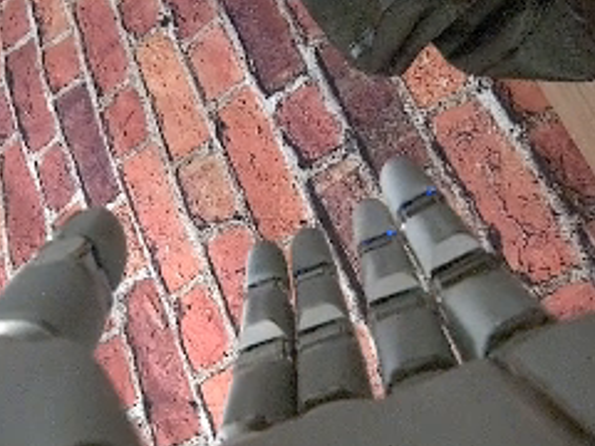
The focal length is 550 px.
Judge whether the spot at 343,142 lies more than 1.5 m away from the camera. Yes or no?
Answer: No
Guess how far the spot at 546,43 is from the lens.
Answer: About 0.254 m
Which one's nearer, the spot at 28,249 or the spot at 197,432?
Answer: The spot at 197,432
How far is the spot at 177,73 from where the picture was taken?
Answer: About 0.720 m
More than 0.5 m between the camera and the spot at 330,68? Yes or no?
Answer: Yes
Estimate the distance from the camera to the spot at 526,214.
Answer: About 0.548 m
Work out how far the spot at 546,43 is from the spot at 526,214.
Answer: About 0.321 m
